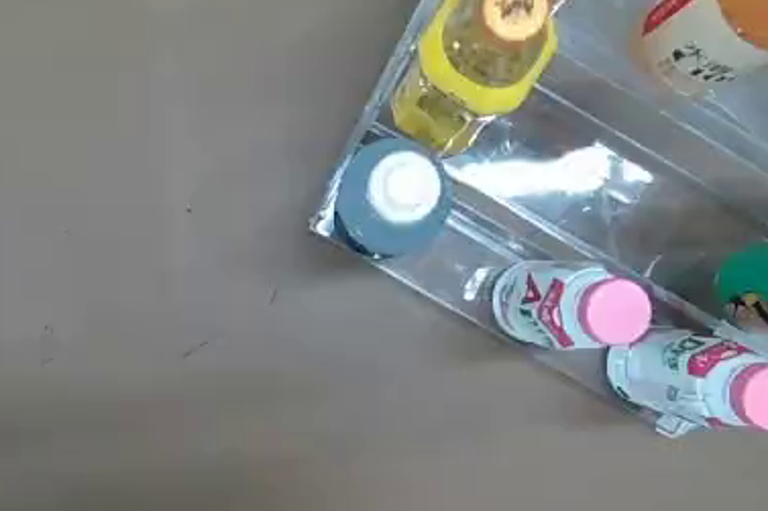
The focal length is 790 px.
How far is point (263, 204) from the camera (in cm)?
65.0
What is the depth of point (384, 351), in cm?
66.0
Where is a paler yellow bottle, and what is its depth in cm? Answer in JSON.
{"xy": [487, 43], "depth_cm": 35.0}
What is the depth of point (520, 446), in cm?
66.7
